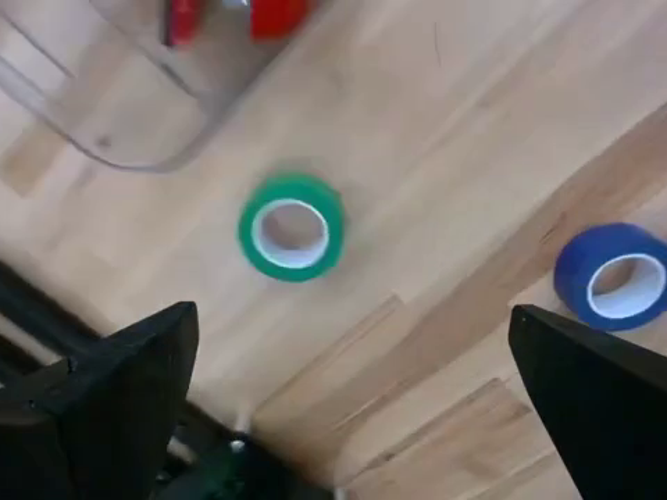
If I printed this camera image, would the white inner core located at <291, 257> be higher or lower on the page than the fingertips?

higher

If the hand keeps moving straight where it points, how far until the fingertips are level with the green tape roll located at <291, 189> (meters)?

0.150 m

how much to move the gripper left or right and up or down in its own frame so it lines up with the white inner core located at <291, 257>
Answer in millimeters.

left 24 mm and down 36 mm

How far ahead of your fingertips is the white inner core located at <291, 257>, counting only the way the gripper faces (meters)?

0.148 m

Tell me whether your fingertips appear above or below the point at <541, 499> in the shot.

above

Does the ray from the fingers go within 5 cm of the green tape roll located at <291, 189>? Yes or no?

yes

